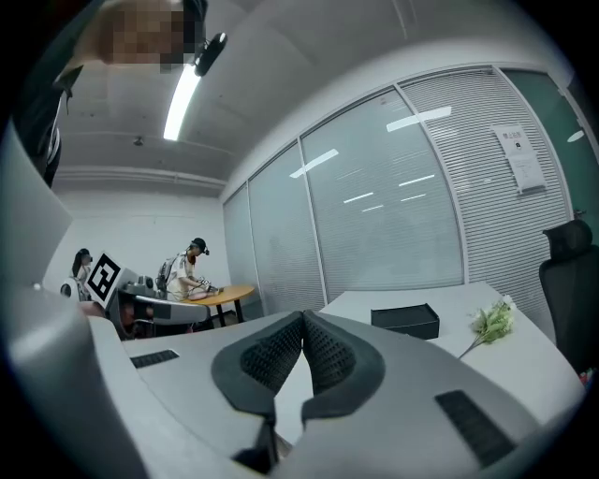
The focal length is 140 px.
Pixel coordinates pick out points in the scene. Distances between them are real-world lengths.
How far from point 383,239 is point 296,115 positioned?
1.871m

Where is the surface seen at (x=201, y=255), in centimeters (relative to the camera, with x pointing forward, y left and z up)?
(252.0, 204.0, -27.5)

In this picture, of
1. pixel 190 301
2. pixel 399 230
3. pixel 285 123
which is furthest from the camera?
pixel 285 123

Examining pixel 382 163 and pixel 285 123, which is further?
pixel 285 123

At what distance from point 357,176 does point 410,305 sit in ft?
3.447

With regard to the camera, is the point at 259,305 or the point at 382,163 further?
the point at 259,305

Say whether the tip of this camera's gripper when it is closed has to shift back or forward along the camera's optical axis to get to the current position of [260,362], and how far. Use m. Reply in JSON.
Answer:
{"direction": "back", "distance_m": 0.046}

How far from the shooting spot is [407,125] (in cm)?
81.3

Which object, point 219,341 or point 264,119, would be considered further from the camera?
point 264,119

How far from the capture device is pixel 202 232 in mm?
2617

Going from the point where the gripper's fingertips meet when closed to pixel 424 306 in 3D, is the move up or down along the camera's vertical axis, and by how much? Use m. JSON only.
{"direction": "down", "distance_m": 0.228}

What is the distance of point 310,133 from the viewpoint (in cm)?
140.8

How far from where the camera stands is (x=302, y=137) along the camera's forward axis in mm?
1473

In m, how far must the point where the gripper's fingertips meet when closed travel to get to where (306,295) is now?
1.486

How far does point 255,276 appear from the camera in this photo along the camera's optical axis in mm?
2126

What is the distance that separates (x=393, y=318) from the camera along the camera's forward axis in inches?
18.75

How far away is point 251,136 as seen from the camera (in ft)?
7.016

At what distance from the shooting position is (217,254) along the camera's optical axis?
275.1cm

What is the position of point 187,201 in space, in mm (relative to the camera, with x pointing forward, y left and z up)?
(2469, 2430, 862)

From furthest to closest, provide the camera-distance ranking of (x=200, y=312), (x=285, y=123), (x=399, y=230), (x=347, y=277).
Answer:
(x=285, y=123) → (x=347, y=277) → (x=399, y=230) → (x=200, y=312)

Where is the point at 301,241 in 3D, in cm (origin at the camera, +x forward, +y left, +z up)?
(151.7, 0.8, 0.4)

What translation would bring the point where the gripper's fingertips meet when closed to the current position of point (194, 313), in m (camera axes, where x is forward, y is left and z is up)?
(0.049, 0.142, -0.045)

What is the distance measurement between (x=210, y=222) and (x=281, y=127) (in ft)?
7.665

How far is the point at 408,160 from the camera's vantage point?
85.6cm

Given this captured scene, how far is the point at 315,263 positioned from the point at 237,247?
5.679 ft

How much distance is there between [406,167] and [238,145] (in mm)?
2984

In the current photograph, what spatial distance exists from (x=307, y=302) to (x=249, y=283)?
1.227 meters
